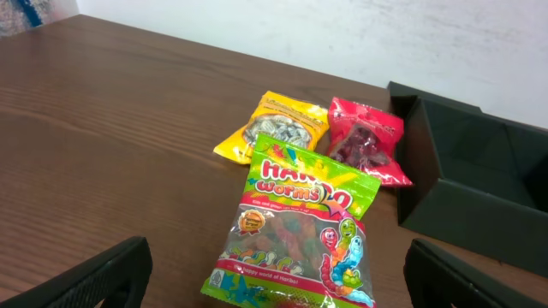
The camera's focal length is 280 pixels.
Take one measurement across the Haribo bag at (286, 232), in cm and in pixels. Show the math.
True size ≈ 12.9 cm
Endpoints: (236, 215), (368, 262)
Apparent size = sqrt((368 - 236)^2 + (262 - 215)^2) = 140 px
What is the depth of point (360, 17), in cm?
55.4
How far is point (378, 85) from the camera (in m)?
0.62
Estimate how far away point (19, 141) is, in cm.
30.7
